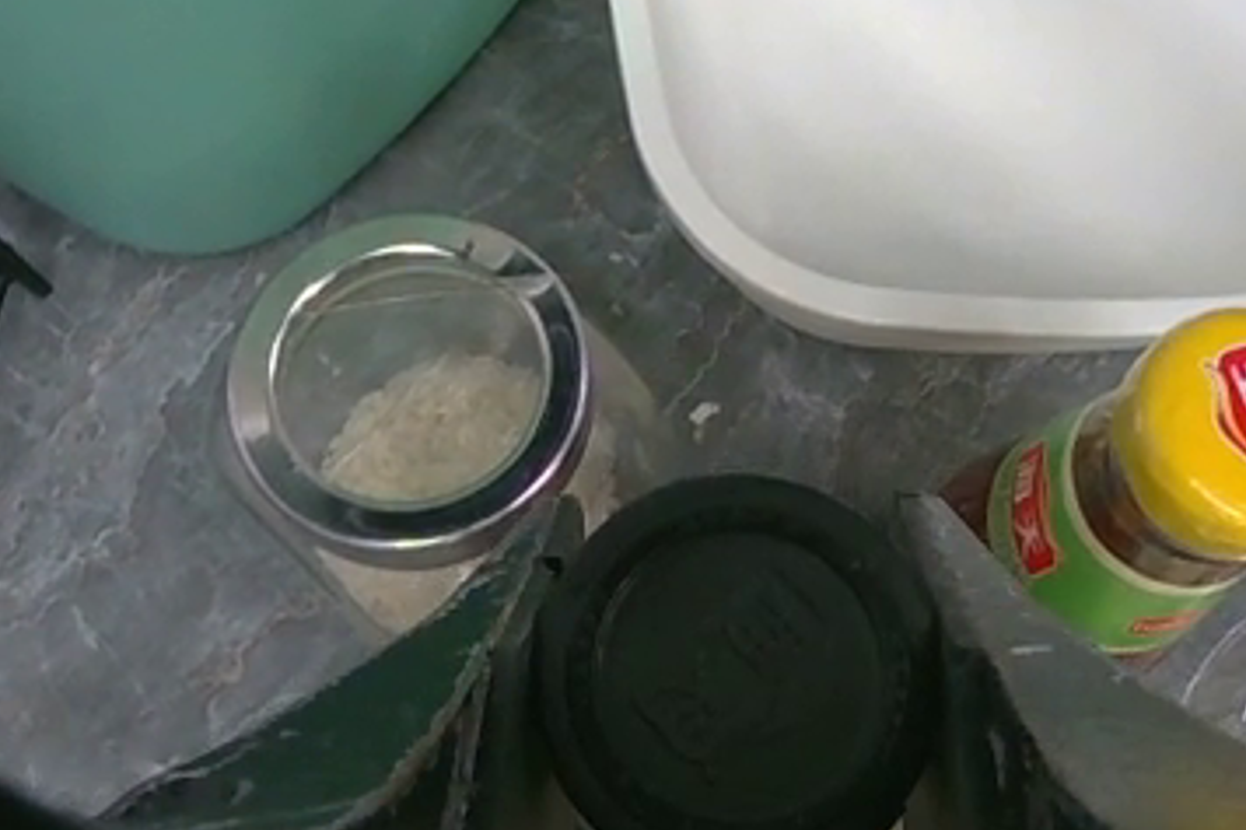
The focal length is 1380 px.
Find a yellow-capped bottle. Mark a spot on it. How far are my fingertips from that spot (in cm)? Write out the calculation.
Where the fingertips would meet: at (741, 540), depth ≈ 14.9 cm
Yellow-capped bottle: at (1226, 453), depth ≈ 17.6 cm
Forward = object depth - fingertip depth = 17.6 - 14.9 = 2.7 cm
Right of the fingertips ≈ 6.2 cm
Down from the fingertips ≈ -0.8 cm
Straight-line distance = √(forward² + right² + down²) = √(2.7² + 6.2² + (-0.8)²) = 6.8 cm
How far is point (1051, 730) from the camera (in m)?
0.086
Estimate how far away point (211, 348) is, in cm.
36.6
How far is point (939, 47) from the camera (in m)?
0.416
